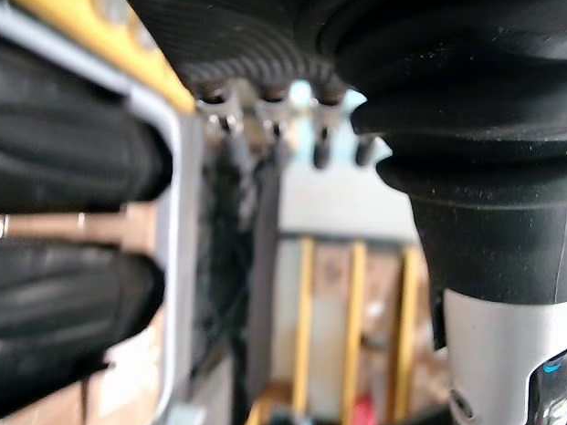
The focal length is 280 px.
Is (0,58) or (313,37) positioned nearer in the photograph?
(313,37)

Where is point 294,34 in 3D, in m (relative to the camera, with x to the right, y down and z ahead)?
(0.003, -0.045, 0.072)

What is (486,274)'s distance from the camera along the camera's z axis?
66 millimetres

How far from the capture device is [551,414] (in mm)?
75

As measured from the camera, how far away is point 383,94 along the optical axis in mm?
65

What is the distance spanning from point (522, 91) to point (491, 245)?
1.36 inches

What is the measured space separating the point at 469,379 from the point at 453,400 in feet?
0.05

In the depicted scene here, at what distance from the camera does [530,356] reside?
0.07 m

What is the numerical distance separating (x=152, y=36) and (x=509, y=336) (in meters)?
0.13

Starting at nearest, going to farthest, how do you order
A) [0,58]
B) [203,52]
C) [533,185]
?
[533,185]
[203,52]
[0,58]

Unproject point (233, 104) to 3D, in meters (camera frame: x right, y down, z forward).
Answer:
(-0.023, -0.050, 0.129)

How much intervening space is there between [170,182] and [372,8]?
1.421ft

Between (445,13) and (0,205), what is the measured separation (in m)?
0.28

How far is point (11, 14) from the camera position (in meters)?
0.23

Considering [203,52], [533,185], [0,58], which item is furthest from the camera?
[0,58]

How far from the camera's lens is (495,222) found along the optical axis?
6.1cm

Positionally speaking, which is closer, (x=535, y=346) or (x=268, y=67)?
(x=535, y=346)

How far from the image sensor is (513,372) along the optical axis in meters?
0.07

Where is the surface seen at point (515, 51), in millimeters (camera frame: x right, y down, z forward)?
(39, -27, 46)

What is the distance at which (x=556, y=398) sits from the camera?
0.07 metres

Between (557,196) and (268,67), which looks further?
(268,67)

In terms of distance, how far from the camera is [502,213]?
0.196 feet
